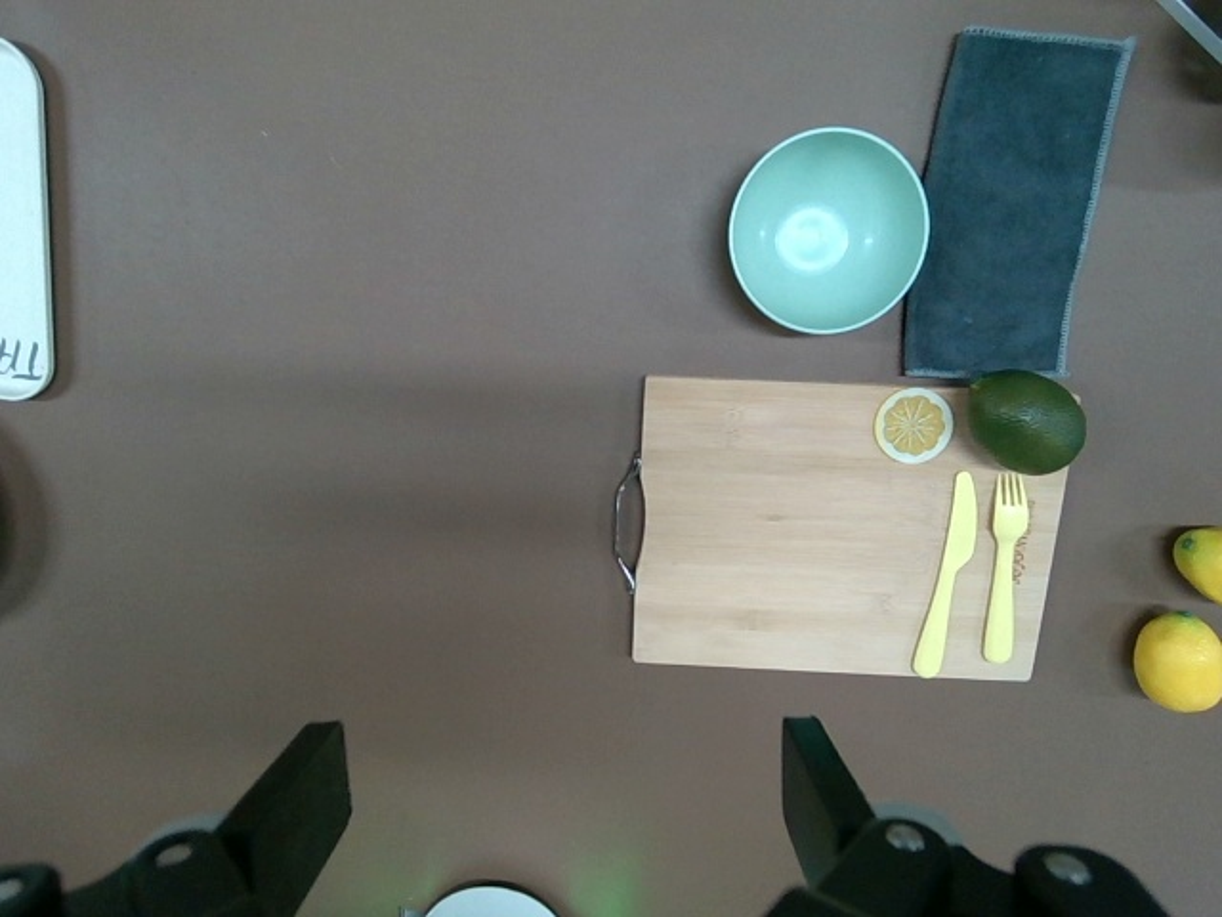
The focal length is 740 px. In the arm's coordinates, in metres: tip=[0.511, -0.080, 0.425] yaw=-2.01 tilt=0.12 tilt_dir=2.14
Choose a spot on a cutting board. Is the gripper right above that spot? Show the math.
Cutting board: pixel (791, 543)
Spot straight below the gripper: (629, 422)
Offset right in the picture ≈ 0.128 m
Offset up in the picture ≈ -0.096 m
Picture right, in the arm's axes = (cos(yaw), sin(yaw)) = (cos(-2.01), sin(-2.01)) = (-0.425, -0.905)
Picture up, in the arm's axes = (-sin(yaw), cos(yaw)) = (0.905, -0.425)
Move = offset right × picture right + offset up × picture up = 0.128 × (-0.425, -0.905) + (-0.096) × (0.905, -0.425) = (-0.141, -0.075) m
Goal = tip + move = (0.511, -0.080) + (-0.141, -0.075) = (0.370, -0.155) m
Distance to move = √((-0.141)² + (-0.075)²) = 0.160 m
Lined up (within 0.02 m)? 0.160 ≥ 0.02, so no
